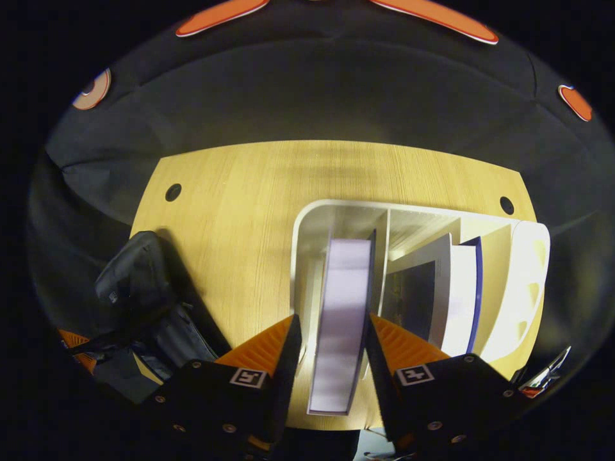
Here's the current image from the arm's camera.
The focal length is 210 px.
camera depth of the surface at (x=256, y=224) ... 381mm
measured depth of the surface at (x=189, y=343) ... 286mm
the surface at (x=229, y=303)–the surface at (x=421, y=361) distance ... 351mm
